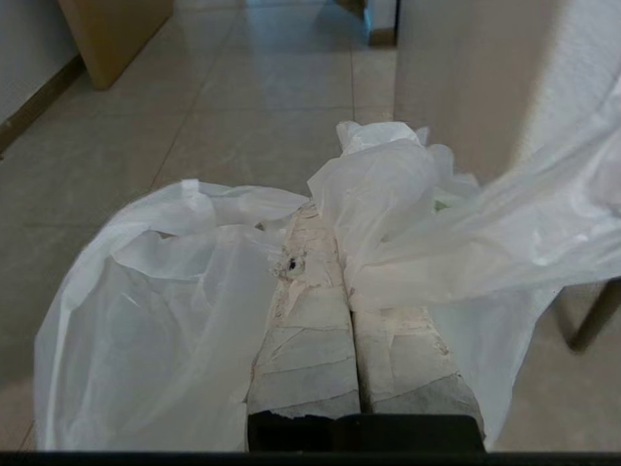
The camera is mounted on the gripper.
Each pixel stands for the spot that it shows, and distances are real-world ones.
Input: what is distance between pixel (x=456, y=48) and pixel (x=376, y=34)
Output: I get 167.5 cm.
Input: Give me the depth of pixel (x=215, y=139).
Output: About 142.6 cm.
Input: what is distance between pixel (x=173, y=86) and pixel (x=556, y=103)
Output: 173.0 cm or so.
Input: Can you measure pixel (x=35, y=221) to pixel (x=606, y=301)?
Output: Approximately 133.9 cm.
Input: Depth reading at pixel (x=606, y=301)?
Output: Estimated at 72.0 cm.
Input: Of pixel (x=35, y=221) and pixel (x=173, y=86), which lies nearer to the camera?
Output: I'd say pixel (x=35, y=221).
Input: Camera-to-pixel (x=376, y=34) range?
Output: It's roughly 190.1 cm from the lens.
